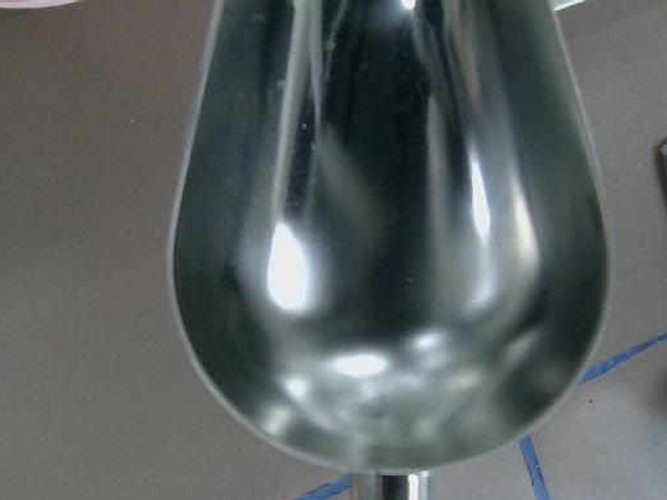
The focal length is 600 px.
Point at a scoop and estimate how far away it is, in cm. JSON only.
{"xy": [391, 248], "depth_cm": 15.8}
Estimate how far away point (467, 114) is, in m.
0.16
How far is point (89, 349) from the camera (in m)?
0.36
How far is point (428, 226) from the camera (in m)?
0.16
